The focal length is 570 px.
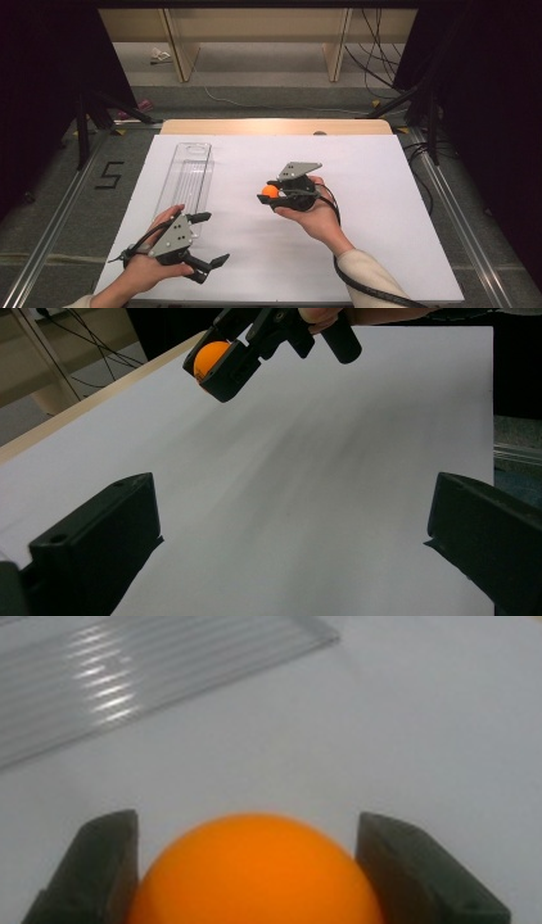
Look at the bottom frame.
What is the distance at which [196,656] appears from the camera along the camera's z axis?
0.964 ft

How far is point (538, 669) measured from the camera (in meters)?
0.332

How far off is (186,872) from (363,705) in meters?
0.236

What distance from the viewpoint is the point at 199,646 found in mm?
292

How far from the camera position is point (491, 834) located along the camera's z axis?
0.248 metres

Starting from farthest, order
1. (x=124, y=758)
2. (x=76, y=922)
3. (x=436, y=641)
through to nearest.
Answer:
(x=436, y=641)
(x=124, y=758)
(x=76, y=922)

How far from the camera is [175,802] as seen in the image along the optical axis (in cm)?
24.6

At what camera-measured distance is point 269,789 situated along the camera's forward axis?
0.256m

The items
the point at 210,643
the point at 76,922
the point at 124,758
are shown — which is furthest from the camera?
the point at 210,643

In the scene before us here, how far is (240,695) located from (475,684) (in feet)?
0.406

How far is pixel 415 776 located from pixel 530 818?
0.162 ft

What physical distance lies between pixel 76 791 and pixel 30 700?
0.222ft

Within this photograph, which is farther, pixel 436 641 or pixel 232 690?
pixel 436 641

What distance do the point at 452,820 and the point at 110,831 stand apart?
19.2 centimetres

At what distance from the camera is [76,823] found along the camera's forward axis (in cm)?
23.4

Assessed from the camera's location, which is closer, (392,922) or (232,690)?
(392,922)

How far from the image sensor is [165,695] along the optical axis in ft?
0.946

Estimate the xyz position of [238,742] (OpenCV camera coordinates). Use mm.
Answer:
(-16, -13, 276)

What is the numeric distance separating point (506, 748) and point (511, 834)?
0.174 feet

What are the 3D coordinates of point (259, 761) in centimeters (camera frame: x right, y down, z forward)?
(-0.6, -0.4, 26.8)

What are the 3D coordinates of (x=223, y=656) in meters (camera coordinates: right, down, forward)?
(-0.026, -0.059, 0.301)

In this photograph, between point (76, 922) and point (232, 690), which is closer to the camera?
point (76, 922)

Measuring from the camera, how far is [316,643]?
0.328 m
